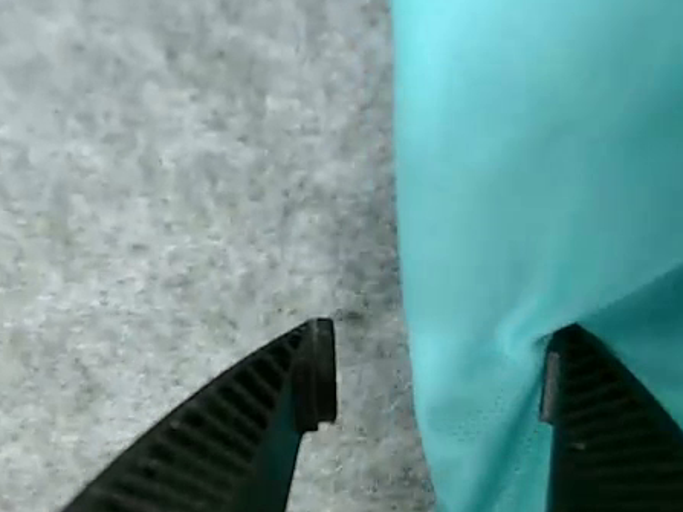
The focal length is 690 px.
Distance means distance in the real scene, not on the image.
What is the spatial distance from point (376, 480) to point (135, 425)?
55 millimetres

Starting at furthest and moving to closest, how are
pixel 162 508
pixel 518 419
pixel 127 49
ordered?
pixel 518 419, pixel 127 49, pixel 162 508

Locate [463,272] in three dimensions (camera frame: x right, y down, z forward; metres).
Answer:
(0.022, 0.003, 0.128)

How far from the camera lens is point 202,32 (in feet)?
0.363

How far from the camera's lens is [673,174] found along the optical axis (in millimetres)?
122

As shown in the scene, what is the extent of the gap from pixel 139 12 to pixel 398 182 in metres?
0.051

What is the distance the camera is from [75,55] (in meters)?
0.114

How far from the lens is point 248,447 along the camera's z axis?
0.321 feet

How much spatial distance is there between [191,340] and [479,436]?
0.201 ft

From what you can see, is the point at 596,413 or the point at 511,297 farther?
the point at 511,297

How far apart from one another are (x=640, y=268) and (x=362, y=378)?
0.059 metres

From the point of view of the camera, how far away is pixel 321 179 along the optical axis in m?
0.124

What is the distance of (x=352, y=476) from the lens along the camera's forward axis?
0.528 ft

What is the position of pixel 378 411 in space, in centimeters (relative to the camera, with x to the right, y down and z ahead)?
(0.8, 3.3, 15.0)

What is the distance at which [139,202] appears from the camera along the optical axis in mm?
127

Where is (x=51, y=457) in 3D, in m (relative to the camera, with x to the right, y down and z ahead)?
(-0.066, 0.046, 0.164)

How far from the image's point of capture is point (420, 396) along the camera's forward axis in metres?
0.137

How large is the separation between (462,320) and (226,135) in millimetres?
55

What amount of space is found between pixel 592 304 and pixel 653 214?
0.068 feet

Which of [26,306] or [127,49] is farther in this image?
[26,306]

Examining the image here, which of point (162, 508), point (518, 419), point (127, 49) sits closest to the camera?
point (162, 508)

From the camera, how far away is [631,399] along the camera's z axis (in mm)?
100

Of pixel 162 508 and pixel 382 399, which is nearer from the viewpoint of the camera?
pixel 162 508
